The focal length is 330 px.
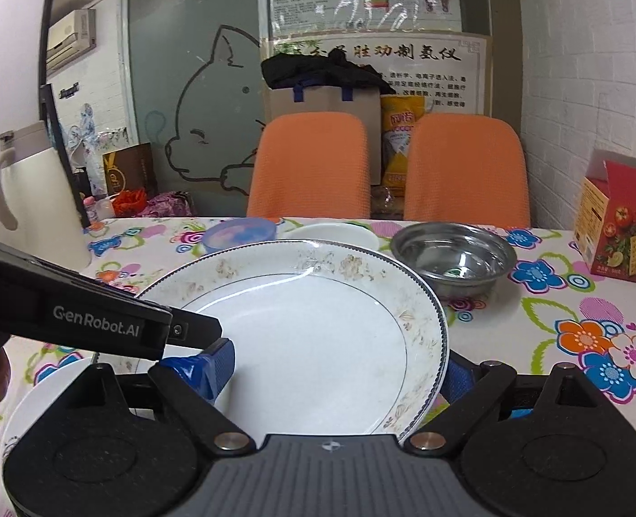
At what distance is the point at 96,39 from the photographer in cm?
139.3

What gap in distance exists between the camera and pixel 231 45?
1316 mm

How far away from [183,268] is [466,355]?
0.243 m

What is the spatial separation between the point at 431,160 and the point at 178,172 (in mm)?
1376

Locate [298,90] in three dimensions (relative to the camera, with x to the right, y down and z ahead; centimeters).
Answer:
(-7.7, -63.3, 115.2)

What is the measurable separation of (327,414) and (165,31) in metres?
1.909

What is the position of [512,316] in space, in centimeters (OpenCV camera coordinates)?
(20.7, 6.2, 31.1)

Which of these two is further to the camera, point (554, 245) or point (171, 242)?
point (171, 242)

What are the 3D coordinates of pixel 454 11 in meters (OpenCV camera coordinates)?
(0.535, -1.002, 0.998)

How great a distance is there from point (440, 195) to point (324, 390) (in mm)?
877

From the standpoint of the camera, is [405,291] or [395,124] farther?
[395,124]

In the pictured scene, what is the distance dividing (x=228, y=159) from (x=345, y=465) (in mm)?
1718

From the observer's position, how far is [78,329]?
8.1 cm

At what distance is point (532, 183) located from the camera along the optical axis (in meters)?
1.086

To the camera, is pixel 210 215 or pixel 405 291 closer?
pixel 405 291

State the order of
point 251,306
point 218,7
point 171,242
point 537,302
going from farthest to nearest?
point 218,7
point 171,242
point 537,302
point 251,306

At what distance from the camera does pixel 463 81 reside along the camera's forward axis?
3.780 ft

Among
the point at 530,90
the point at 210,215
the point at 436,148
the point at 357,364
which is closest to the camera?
the point at 357,364

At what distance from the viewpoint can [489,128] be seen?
0.853 m

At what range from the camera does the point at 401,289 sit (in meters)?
0.162

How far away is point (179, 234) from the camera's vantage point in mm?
558

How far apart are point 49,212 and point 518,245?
0.721 meters

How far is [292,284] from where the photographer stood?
0.197 metres
